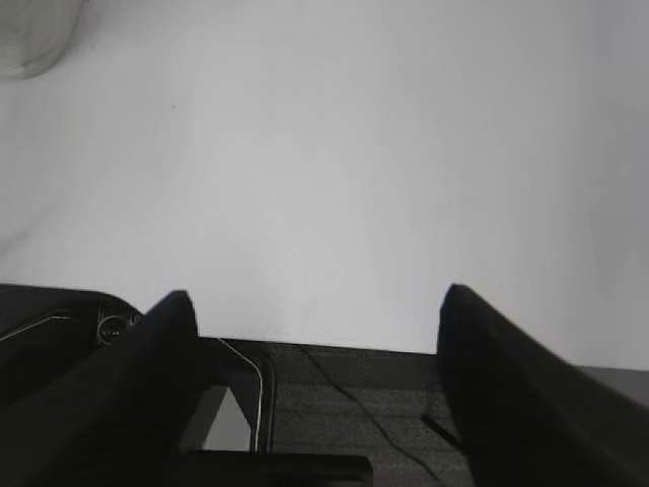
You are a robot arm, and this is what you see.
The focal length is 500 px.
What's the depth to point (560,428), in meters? ~0.066 metres
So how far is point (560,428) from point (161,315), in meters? ~0.075 metres
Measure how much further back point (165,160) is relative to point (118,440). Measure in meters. ~0.247 metres
